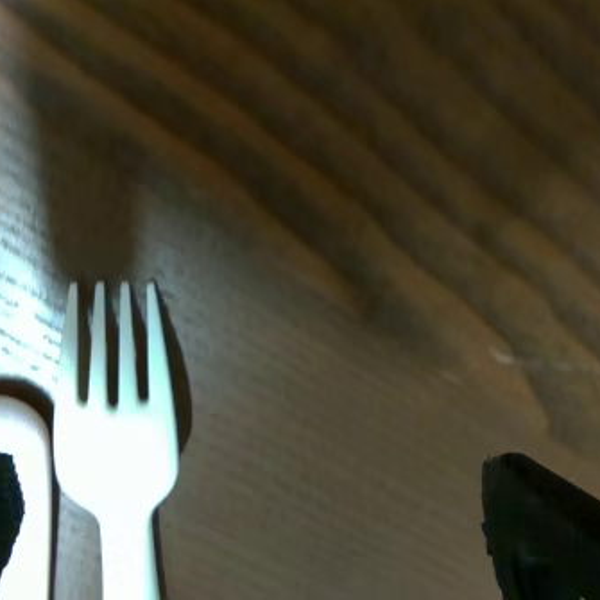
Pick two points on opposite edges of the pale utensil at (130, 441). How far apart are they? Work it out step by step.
Physical size ≈ 2.8 cm
Edges: (54, 441), (176, 441)
Apparent size = 176 - 54 = 122 px
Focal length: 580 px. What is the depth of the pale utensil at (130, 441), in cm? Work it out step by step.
Depth = focal length · physical size / apparent size = 580 · 2.8 / 122 = 13.3 cm
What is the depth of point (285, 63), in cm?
10.7
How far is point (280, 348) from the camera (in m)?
0.13
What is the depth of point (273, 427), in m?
0.14
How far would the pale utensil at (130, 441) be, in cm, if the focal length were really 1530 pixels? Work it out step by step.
Depth = focal length · physical size / apparent size = 1530 · 2.8 / 122 = 35.1 cm
